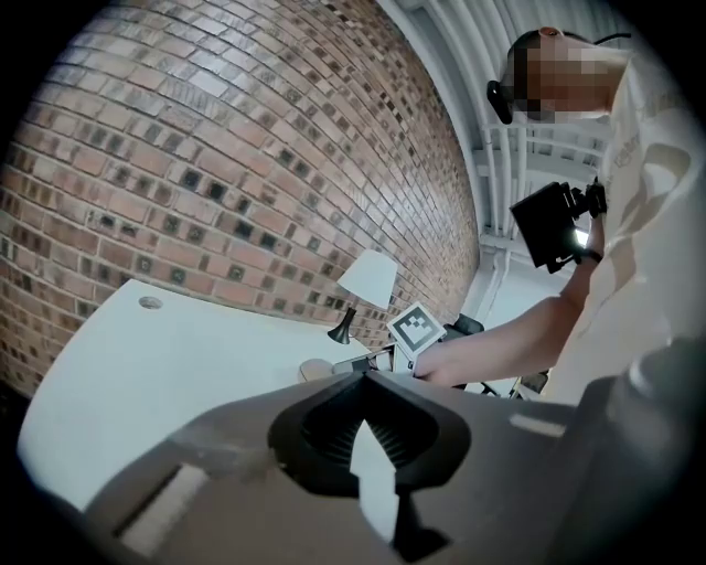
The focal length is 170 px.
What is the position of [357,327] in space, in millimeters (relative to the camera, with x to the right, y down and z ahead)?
(11, 227, 874)

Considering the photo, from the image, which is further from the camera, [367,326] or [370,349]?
[370,349]

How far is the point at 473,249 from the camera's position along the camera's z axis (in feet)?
6.664

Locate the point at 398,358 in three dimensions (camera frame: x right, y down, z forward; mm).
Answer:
(60, 102, 218)

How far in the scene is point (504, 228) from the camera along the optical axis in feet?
5.767

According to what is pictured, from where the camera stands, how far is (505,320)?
2011 millimetres

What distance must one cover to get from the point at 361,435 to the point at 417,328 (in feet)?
0.756

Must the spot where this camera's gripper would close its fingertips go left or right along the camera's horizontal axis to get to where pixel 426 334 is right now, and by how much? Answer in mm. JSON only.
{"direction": "right", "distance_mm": 92}

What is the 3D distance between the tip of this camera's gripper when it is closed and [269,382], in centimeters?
27.4

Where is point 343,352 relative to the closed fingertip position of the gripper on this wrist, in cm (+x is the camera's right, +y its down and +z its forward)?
(-5.1, 18.2, 44.2)

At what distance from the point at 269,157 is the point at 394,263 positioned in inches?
20.77

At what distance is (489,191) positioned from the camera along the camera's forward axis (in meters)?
1.719

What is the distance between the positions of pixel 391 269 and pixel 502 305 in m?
2.651

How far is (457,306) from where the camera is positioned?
231.6 cm

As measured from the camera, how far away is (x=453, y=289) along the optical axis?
1.877m

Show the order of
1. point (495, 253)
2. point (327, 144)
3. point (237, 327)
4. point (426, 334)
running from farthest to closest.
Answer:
point (495, 253) > point (327, 144) > point (237, 327) > point (426, 334)

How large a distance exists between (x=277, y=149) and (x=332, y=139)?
19.8 cm

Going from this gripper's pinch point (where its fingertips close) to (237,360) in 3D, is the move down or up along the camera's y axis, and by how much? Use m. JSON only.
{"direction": "down", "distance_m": 0.098}

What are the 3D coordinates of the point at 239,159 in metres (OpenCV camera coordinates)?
(-0.306, -0.331, 0.324)

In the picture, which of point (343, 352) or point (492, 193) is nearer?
point (343, 352)

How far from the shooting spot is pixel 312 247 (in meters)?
0.562

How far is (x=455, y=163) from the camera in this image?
1021 mm

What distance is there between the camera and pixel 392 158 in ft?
2.103

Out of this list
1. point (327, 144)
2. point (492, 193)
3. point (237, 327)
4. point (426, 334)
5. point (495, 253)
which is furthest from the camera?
point (495, 253)

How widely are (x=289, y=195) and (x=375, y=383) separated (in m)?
0.532

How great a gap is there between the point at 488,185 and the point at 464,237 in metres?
0.968
